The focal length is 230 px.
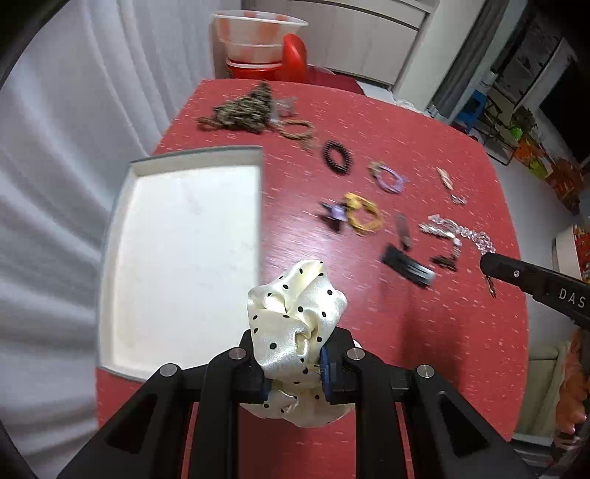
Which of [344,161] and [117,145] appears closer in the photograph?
[344,161]

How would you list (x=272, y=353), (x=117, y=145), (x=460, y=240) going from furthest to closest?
(x=117, y=145), (x=460, y=240), (x=272, y=353)

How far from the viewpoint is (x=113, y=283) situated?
0.751 ft

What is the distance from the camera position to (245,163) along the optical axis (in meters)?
0.302

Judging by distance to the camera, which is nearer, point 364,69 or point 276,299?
point 276,299

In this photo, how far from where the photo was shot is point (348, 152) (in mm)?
327

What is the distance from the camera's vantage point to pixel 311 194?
0.997ft

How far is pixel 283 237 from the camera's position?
278 mm

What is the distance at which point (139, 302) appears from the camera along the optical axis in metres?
0.227

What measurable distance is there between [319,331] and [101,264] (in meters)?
0.287

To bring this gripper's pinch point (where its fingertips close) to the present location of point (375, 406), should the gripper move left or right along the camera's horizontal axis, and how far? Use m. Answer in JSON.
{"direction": "right", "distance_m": 0.023}

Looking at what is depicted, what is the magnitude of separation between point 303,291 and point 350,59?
1810mm

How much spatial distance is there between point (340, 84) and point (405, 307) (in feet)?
3.264

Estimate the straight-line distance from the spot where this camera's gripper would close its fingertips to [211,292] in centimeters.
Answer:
15.0

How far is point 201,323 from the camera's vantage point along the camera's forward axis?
0.231 metres

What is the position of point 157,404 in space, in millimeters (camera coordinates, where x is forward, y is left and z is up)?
(47, 42, -46)

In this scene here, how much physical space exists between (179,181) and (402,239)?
327 millimetres

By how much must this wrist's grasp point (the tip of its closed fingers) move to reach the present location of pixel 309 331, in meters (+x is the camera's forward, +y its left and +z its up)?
(-0.045, -0.005, 0.003)

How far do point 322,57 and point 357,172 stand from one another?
1.552 metres

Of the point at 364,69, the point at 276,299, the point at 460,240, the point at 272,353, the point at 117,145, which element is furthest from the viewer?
the point at 364,69

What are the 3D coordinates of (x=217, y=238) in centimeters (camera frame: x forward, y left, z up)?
(26.5, 9.7, 1.6)

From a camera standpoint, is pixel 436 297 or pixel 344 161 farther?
pixel 344 161

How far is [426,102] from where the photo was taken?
1285mm

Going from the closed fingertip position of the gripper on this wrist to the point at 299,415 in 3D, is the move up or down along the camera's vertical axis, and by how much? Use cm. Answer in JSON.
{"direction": "down", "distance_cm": 4.2}

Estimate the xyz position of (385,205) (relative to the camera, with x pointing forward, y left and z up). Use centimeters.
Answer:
(31.3, -12.9, 6.7)

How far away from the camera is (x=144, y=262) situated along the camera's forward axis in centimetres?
24.4

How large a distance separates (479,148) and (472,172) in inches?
6.19
